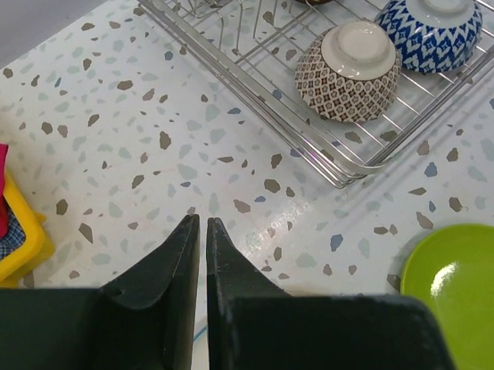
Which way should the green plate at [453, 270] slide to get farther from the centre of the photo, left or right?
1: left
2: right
2
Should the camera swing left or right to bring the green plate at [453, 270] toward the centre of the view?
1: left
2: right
2
